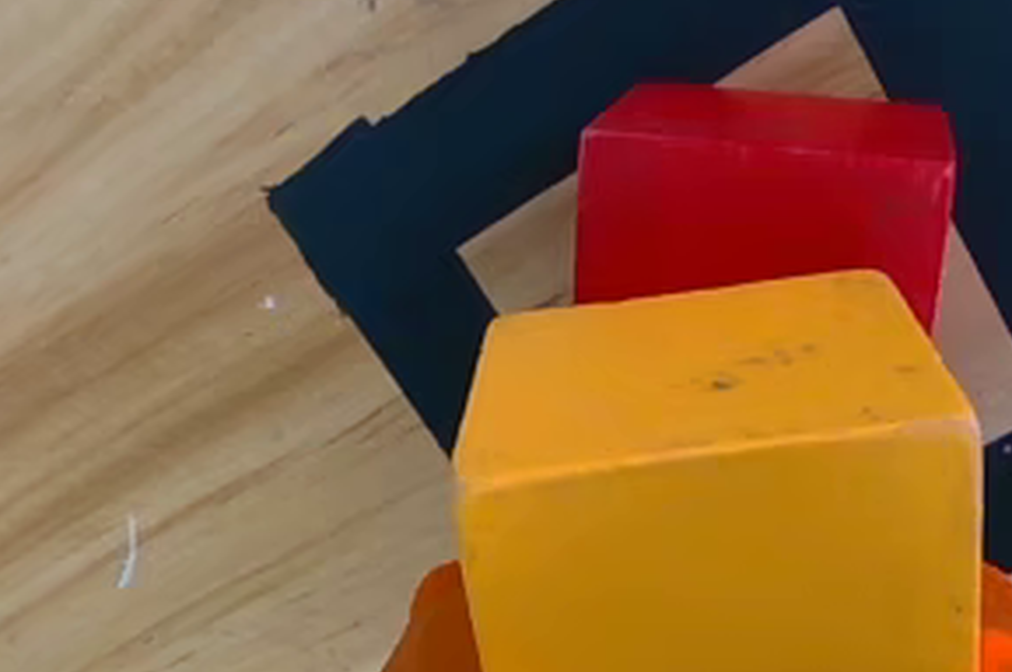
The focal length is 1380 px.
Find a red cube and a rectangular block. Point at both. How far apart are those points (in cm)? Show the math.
Red cube: pixel (705, 187), depth ≈ 14.5 cm
Rectangular block: pixel (719, 488), depth ≈ 10.8 cm
Difference across the image ≈ 3.3 cm
Depth difference = 14.5 − 10.8 = 3.7 cm
Distance = √(difference across the image² + depth difference²) = √(3.3² + 3.7²) = 5.0 cm
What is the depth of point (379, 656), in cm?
22.8
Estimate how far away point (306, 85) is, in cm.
18.9
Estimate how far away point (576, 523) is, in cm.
11.0
